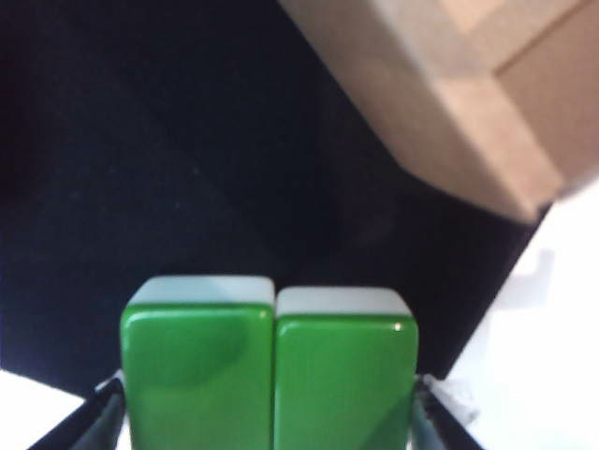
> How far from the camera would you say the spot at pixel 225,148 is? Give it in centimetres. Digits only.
10.5
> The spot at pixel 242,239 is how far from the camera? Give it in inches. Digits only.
4.4
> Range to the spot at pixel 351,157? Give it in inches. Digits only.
4.2
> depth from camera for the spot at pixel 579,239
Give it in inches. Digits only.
4.7
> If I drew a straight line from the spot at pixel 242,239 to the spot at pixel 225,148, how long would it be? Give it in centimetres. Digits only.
2.4
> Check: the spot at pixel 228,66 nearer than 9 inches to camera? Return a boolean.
true
